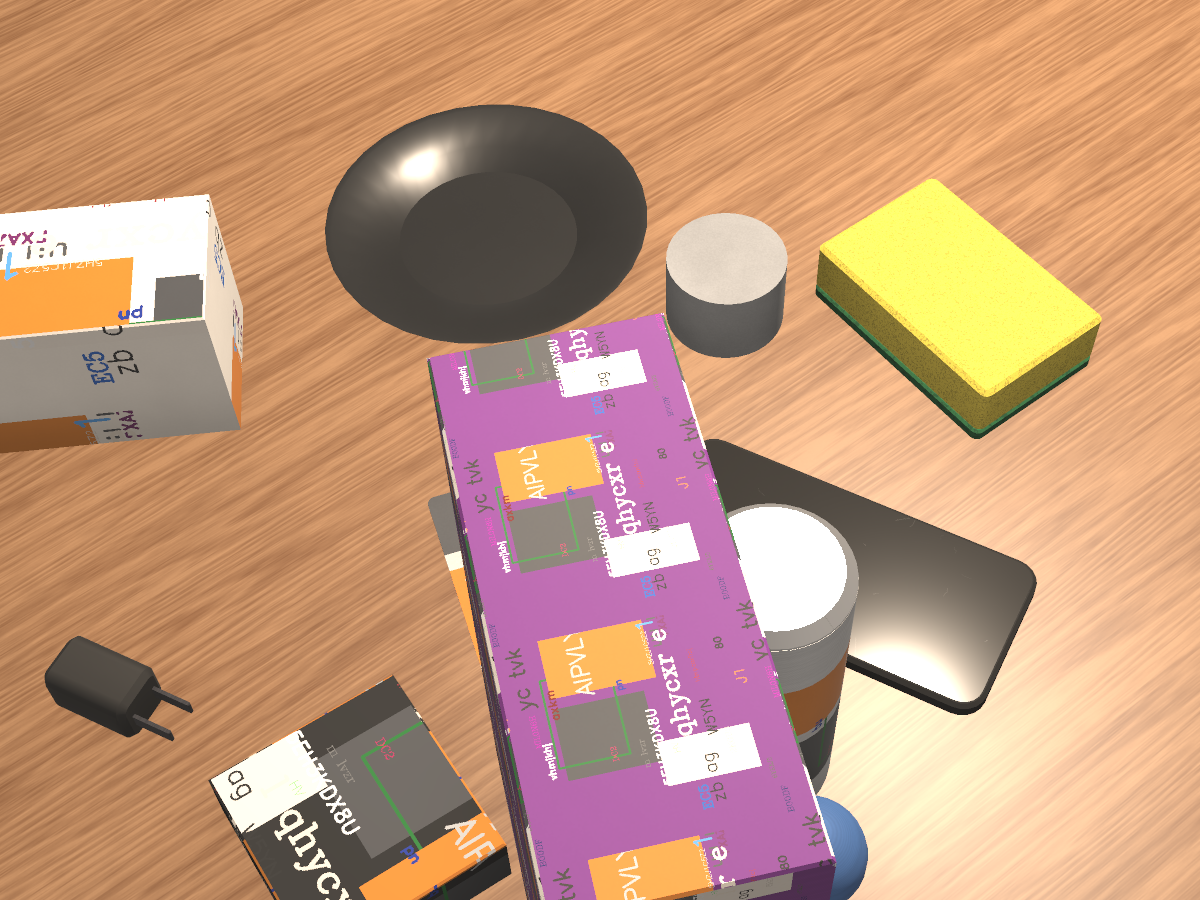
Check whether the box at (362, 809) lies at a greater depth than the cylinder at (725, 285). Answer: No
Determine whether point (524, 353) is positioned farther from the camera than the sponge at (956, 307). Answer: No
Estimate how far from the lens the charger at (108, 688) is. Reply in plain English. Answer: About 26.2 inches from the camera.
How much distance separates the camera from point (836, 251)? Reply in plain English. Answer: About 30.2 inches from the camera.
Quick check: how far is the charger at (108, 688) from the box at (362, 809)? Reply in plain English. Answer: I get 4.4 inches.
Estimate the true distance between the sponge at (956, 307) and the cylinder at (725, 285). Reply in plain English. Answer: approx 3.8 inches
